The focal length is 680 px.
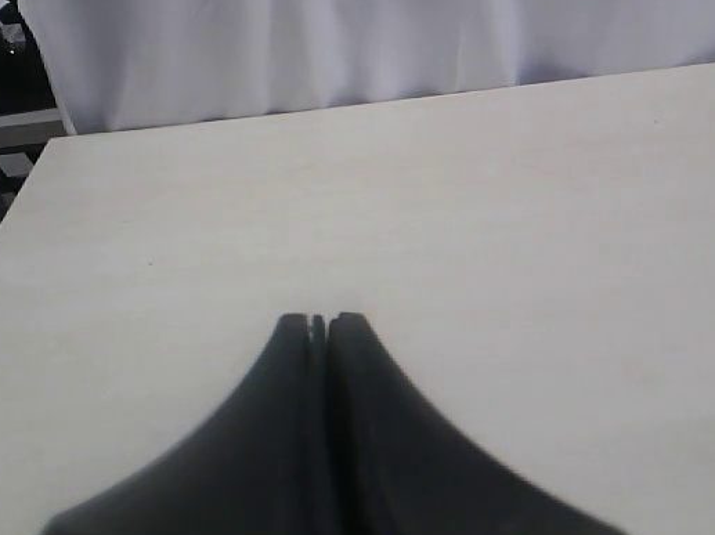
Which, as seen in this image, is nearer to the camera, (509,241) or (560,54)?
(509,241)

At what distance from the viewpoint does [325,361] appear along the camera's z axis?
10.2cm

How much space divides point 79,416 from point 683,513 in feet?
1.00

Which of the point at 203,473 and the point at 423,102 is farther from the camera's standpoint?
the point at 423,102

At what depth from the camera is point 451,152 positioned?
1.933 feet

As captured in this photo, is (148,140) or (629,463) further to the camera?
(148,140)

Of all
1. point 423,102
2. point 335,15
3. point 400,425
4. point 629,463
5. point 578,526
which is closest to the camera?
point 578,526

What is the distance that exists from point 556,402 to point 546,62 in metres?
0.44

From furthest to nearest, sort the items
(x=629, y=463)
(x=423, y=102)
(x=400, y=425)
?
(x=423, y=102), (x=629, y=463), (x=400, y=425)

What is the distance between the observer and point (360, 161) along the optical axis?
0.59m

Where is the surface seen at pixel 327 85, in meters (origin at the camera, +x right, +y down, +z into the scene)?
(-0.030, -0.181, 0.662)

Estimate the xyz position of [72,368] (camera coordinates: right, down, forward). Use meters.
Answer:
(-0.172, 0.060, 0.412)

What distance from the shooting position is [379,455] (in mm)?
74

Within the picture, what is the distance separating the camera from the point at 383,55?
2.144 feet

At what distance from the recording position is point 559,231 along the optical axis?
485mm

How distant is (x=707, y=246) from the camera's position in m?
0.46

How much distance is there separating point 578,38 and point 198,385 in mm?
518

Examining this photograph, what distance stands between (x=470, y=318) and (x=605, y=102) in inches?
13.11

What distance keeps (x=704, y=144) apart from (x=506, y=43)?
204 mm

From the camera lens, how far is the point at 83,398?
392mm

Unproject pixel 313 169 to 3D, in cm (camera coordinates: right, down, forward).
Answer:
(-3.8, -8.5, 58.5)

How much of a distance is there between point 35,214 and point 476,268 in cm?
36.6

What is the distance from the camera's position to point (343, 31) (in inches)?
24.96
